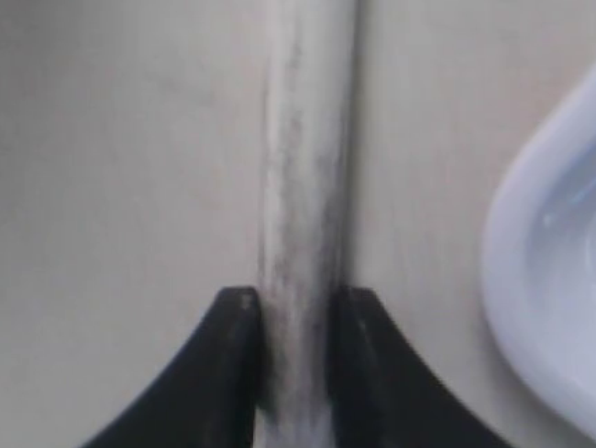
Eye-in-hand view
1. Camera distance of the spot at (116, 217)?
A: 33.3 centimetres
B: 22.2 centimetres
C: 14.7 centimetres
C
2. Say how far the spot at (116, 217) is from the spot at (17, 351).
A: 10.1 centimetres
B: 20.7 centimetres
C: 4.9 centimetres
C
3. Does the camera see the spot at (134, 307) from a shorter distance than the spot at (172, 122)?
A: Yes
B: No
B
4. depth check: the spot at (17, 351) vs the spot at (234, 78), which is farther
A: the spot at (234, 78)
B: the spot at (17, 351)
B
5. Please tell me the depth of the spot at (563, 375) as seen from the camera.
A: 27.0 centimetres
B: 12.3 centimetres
B
